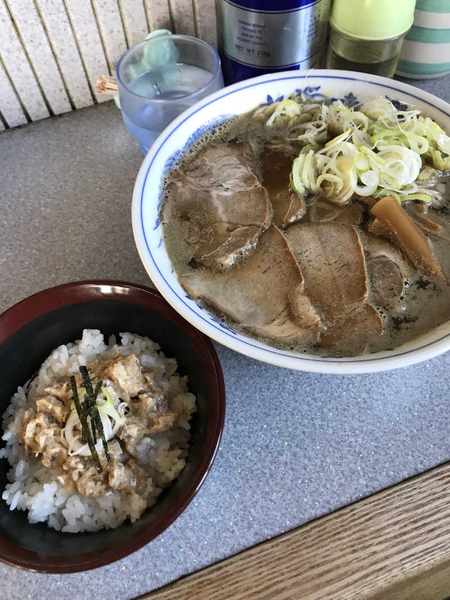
**Question:** Which sits in front relative to the camera, the shredded white onion garnish at (107, 419) or the clear drinking glass?
**Answer:** shredded white onion garnish

**Question:** Which sits in front relative to the camera, the dark seaweed piece at (84, 424) or the spot at pixel (233, 160)?
**Answer:** dark seaweed piece at (84, 424)

**Question:** How far is the sliced chashu pork at (261, 293) to the clear drinking glass at (163, 82)? (in mm) Just the number.
**Answer:** 195

**Question:** how far away is the sliced chashu pork at (261, 293) from the camera in this shot
(in mm) Just the number.
**Answer:** 377

**Question:** I'd like the distance from the camera to the spot at pixel (36, 338). (in mm) Just the number.
**Answer:** 378

**Question:** Is distance camera to the spot at pixel (308, 159) smaller than 600 millimeters? (Y/N)
**Answer:** Y

